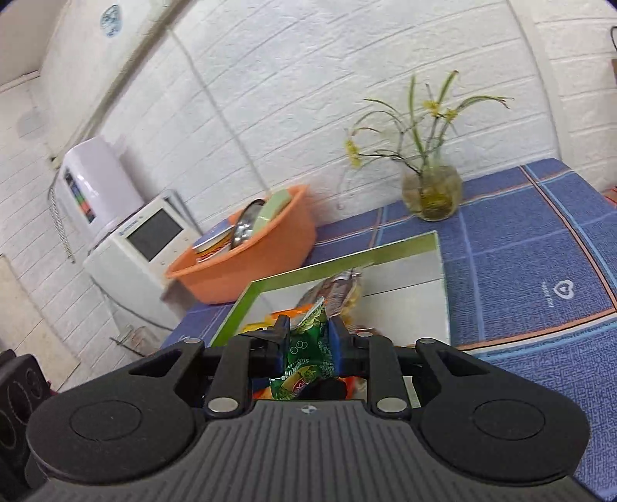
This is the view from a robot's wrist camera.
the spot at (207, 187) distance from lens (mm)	731
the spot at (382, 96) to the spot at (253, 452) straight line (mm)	552
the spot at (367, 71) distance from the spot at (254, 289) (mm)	430
